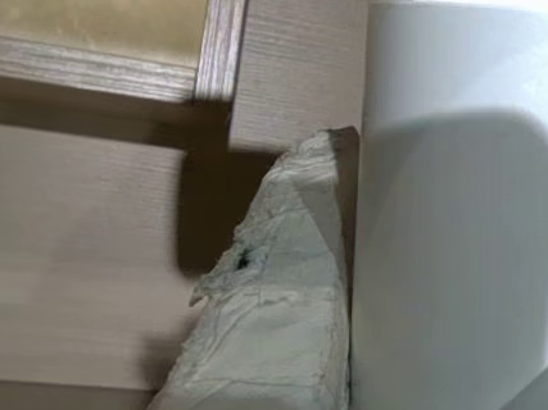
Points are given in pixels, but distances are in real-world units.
Straight-line distance, point [64, 379] to point [13, 156]: 0.13 m.
Looking through the camera, point [51, 401] is about 0.49 m away.
The estimated depth of point [64, 379] from the camera is 0.52 m.
In camera coordinates, point [66, 60] has a depth of 0.40 m.
From the viewpoint of this photo, point [13, 156] is 0.52 m away.
distance from point [239, 106] to point [155, 333] is roughly 0.15 m
